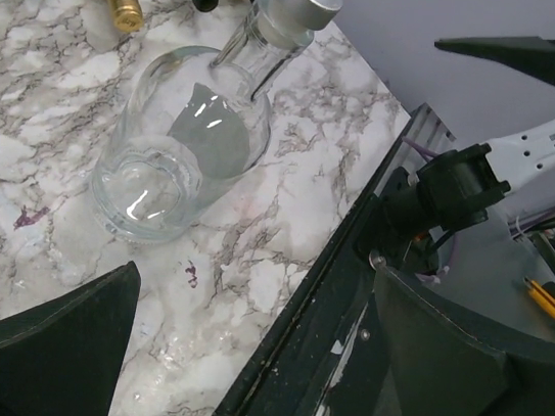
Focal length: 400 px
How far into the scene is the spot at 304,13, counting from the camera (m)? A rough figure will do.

0.18 m

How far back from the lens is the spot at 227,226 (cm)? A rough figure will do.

40 cm

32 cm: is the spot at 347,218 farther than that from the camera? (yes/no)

yes

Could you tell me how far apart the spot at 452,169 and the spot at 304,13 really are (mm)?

323 mm

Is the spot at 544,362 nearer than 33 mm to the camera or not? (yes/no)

no

